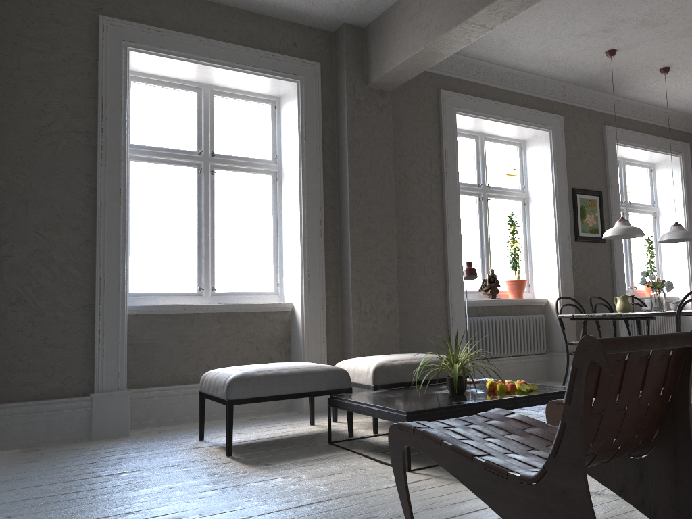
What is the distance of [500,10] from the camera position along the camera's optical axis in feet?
13.1

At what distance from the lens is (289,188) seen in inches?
204

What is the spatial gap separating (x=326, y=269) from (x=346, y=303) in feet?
1.10

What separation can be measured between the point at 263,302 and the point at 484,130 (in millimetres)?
3152

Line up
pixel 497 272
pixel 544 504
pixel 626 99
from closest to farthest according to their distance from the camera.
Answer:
pixel 544 504
pixel 626 99
pixel 497 272

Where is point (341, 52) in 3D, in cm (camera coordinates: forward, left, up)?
(520, 26, 180)

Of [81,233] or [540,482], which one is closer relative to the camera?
[540,482]

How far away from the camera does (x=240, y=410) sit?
478 centimetres

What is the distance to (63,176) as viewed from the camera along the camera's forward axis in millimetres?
4092

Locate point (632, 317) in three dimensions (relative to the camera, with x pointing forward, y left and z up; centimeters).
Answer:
(533, -232, -52)

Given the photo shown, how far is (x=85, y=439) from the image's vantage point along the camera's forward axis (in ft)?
13.1

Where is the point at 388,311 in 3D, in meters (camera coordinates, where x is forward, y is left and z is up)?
(5.13, -0.14, -0.45)

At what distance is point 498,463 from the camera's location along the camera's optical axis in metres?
1.80

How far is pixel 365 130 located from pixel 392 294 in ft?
4.74

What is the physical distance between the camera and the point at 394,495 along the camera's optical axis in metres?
2.59

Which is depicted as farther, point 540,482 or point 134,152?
point 134,152

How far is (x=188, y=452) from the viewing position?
3.55 metres

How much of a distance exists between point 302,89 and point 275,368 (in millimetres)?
2537

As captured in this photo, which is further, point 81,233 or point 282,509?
point 81,233

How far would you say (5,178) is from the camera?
391cm

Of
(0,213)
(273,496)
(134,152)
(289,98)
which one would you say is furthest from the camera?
(289,98)

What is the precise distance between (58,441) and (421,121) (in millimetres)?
4021

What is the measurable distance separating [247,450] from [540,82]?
5062 millimetres
